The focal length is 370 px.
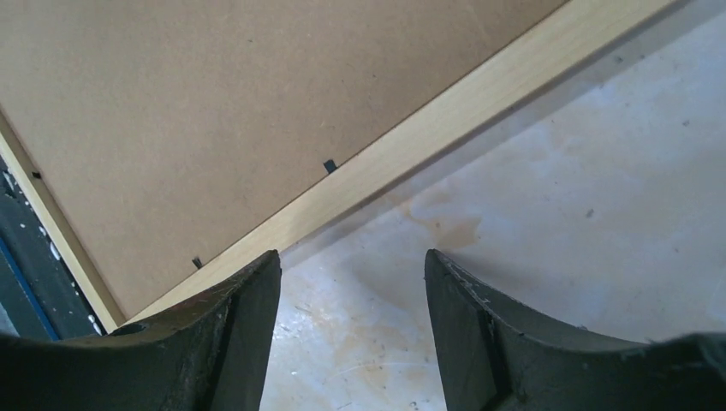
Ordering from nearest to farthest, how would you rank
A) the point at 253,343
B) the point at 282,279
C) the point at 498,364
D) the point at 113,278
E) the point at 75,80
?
the point at 498,364 < the point at 253,343 < the point at 282,279 < the point at 75,80 < the point at 113,278

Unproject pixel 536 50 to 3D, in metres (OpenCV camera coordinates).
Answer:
(0.055, -0.050, 0.116)

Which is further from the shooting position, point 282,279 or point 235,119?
point 282,279

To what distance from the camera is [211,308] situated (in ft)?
0.283

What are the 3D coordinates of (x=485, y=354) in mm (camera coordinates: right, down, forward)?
(27, 32, 80)

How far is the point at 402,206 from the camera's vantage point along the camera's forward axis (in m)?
0.152

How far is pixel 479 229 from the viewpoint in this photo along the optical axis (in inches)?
5.56

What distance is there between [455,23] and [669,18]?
0.195ft

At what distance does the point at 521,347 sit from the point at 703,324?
0.100 meters

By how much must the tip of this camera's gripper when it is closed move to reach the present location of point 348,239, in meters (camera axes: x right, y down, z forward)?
(-0.003, -0.006, 0.018)

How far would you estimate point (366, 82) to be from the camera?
0.139m

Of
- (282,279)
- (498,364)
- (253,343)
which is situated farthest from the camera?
(282,279)

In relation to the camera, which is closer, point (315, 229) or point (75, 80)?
point (315, 229)

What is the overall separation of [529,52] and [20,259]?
394mm

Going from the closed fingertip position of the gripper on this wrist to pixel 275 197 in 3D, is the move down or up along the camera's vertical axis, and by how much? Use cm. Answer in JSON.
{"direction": "up", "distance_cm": 2.5}

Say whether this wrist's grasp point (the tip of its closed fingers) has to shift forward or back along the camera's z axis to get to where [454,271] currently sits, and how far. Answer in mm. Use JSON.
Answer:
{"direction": "back", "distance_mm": 32}

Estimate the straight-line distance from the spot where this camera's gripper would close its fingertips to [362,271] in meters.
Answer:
0.021

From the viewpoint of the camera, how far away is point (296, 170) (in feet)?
0.537

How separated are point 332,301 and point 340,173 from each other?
0.066m

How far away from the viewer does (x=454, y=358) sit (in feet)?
0.347

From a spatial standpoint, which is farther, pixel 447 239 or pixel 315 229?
pixel 315 229

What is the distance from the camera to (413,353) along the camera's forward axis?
16.7 centimetres

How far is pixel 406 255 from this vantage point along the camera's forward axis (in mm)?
157

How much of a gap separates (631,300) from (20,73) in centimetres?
35.3

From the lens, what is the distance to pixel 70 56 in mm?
210

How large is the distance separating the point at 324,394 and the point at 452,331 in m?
0.121

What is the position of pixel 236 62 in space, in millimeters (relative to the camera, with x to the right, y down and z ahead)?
(-55, -64, 160)
